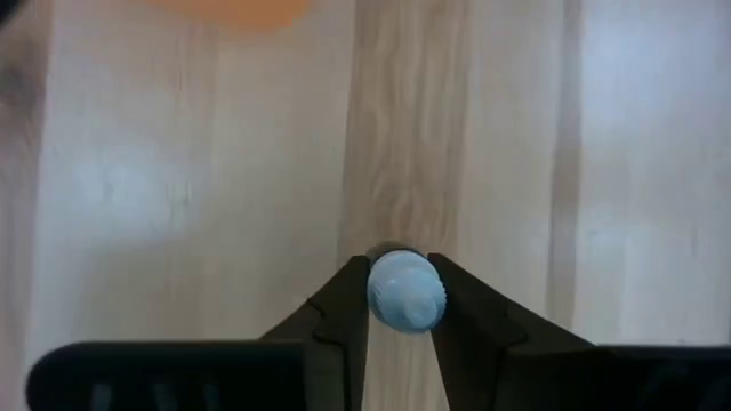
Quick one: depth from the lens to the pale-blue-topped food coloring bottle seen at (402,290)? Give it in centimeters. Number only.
7.7
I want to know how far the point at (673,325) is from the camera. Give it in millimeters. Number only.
178
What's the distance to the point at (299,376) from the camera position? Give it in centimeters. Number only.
3.9
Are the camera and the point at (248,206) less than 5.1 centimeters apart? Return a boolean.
false
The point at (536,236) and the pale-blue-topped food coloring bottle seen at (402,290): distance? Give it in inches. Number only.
3.9
